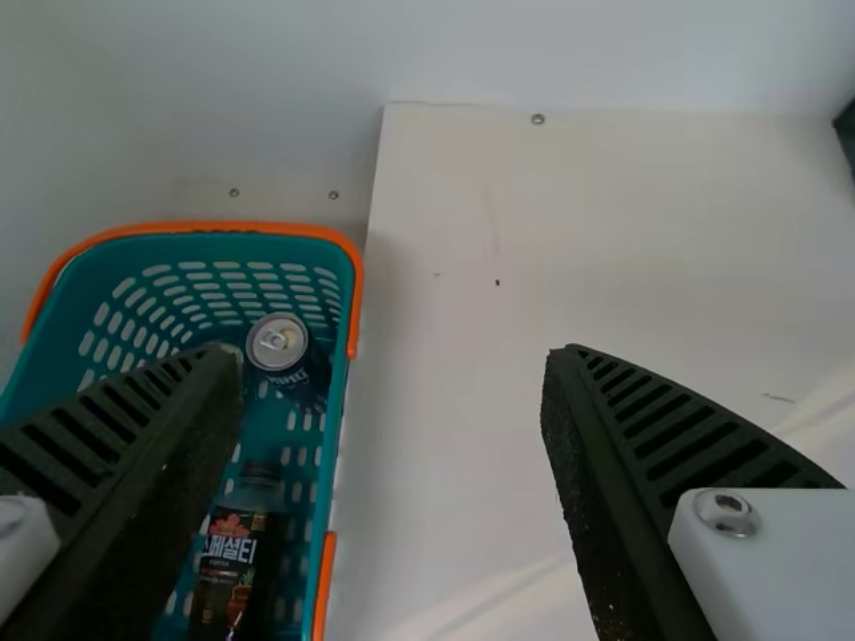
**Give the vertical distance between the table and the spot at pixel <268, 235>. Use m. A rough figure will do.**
About 0.04 m.

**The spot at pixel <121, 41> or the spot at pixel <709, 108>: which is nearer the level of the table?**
The spot at pixel <709, 108>.

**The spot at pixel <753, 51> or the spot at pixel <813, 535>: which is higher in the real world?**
The spot at pixel <813, 535>.

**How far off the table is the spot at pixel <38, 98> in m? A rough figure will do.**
About 0.07 m.

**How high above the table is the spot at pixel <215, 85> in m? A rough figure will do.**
About 0.02 m.

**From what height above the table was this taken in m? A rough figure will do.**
About 0.44 m.

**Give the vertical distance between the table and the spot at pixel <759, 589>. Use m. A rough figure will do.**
About 0.37 m.

